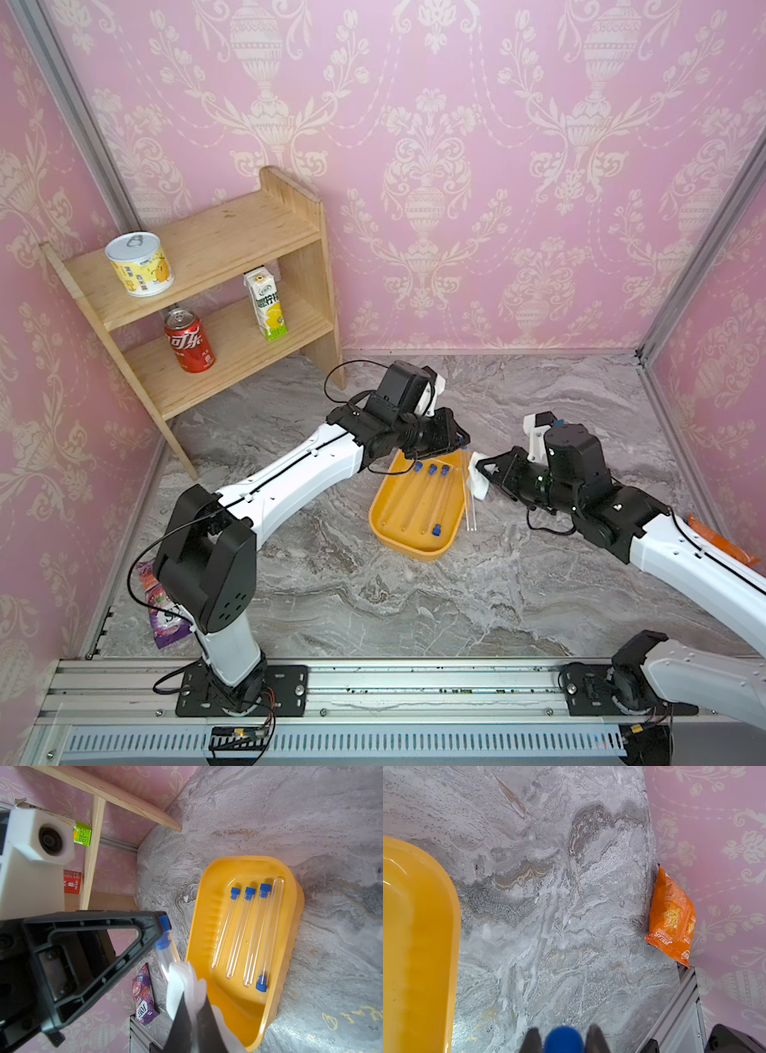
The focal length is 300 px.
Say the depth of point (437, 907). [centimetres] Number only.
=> 21.7
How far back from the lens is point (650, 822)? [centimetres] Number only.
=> 55.3
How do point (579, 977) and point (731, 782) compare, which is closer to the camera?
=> point (579, 977)
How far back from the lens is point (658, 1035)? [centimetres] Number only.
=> 57.1
